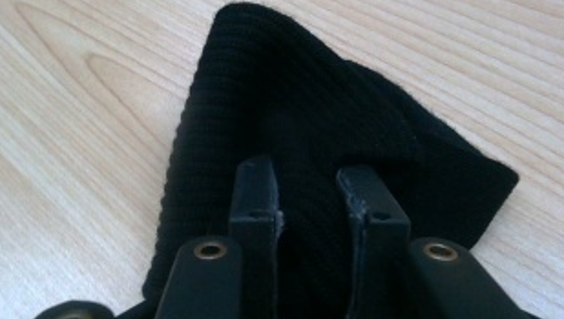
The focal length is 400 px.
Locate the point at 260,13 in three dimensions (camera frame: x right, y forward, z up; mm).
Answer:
(-6, 100, 37)

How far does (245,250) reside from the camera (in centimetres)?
7.0

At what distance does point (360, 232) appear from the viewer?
0.074m

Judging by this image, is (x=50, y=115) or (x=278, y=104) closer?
(x=278, y=104)

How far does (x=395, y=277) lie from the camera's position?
73 millimetres

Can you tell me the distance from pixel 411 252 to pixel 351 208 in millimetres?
15

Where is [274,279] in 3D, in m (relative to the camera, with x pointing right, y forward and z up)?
(-0.001, 0.072, -0.022)

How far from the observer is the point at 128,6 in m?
0.163

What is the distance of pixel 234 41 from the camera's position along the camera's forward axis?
0.328 feet

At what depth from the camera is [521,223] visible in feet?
0.370

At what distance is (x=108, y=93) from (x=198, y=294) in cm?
10.6

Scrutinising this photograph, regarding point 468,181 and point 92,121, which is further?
point 92,121

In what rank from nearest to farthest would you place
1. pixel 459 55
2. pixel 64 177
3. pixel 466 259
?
pixel 466 259 → pixel 64 177 → pixel 459 55

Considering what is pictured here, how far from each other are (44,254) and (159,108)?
0.191 ft

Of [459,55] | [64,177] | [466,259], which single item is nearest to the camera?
[466,259]

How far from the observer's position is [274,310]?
0.243 ft

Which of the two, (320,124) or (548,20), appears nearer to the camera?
(320,124)

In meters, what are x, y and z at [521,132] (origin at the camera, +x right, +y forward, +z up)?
(0.075, 0.129, 0.009)

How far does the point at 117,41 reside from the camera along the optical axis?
6.02 inches

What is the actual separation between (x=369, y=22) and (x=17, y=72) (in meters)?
0.135

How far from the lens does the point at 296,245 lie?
83 mm

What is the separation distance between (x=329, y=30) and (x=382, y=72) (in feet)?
0.090
